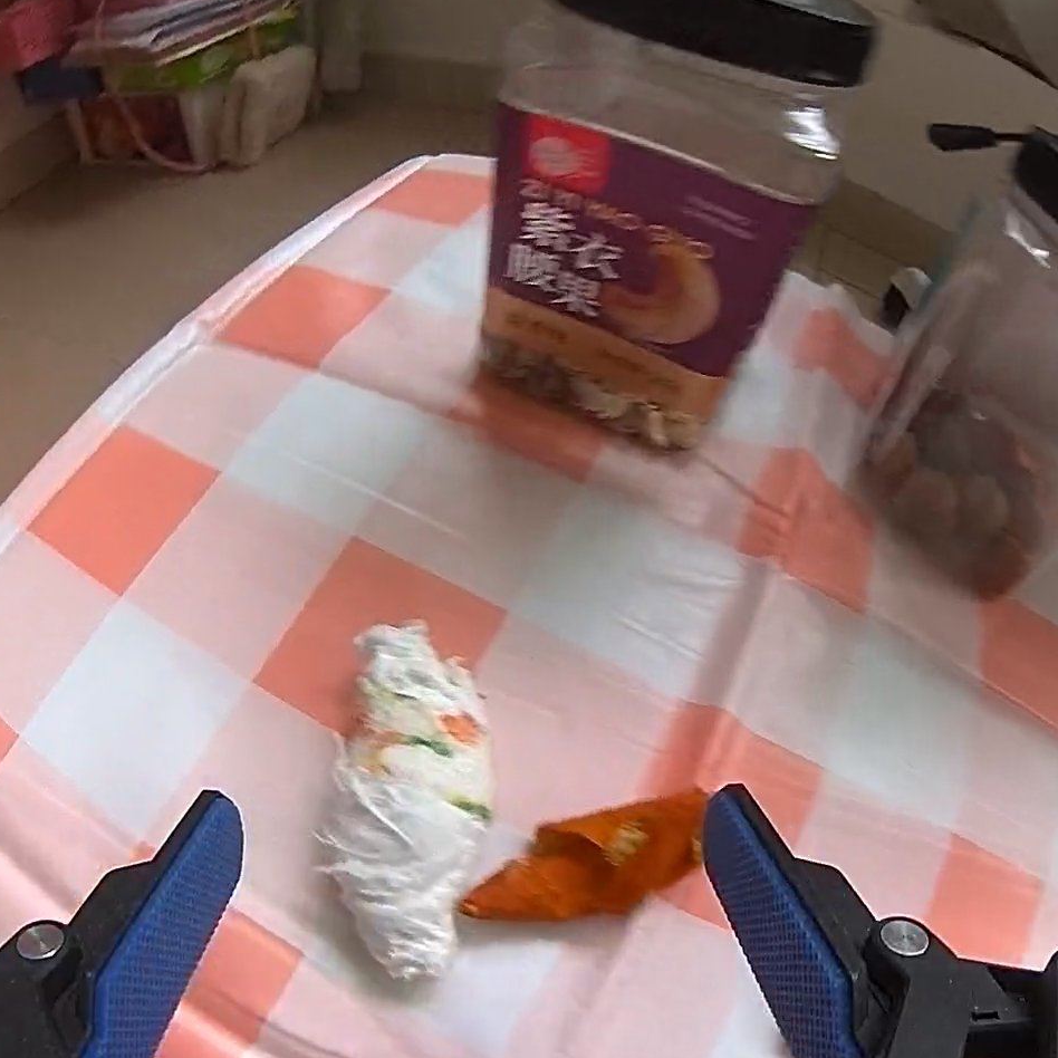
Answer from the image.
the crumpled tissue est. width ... 0.038 m
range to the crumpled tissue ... 0.151 m
